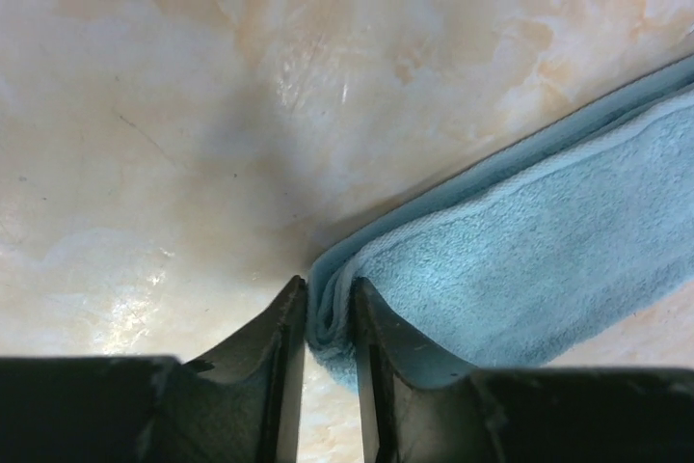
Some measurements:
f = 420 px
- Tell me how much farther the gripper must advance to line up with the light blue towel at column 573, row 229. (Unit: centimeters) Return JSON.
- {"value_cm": 3.5}
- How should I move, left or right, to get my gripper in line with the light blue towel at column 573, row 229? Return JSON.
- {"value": "right"}
